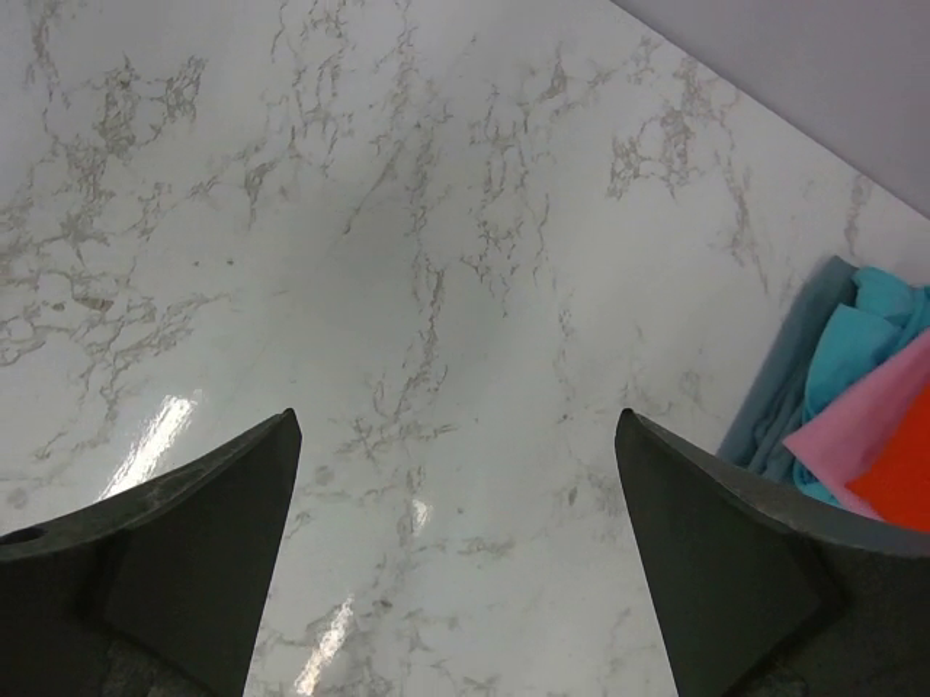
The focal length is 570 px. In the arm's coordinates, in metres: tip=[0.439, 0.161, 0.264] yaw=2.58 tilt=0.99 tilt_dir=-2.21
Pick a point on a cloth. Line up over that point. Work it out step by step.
Cloth: at (844, 439)
Spot straight below the gripper: (413, 421)
Gap right in the image ≈ 0.273 m
Gap up in the image ≈ -0.014 m
Image right, in the arm's axes = (cos(yaw), sin(yaw)) = (cos(2.58), sin(2.58)) = (-0.846, 0.533)
Image up, in the arm's axes = (-sin(yaw), cos(yaw)) = (-0.533, -0.846)
Move = gap right · image right + gap up · image up = 0.273 · (-0.846, 0.533) + (-0.014) · (-0.533, -0.846) = (-0.223, 0.157) m
New position = tip + move = (0.439, 0.161) + (-0.223, 0.157) = (0.216, 0.318) m
Distance to move = √((-0.223)² + 0.157²) = 0.273 m
Lined up before moving (within 0.02 m)? 0.273 ≥ 0.02, so no
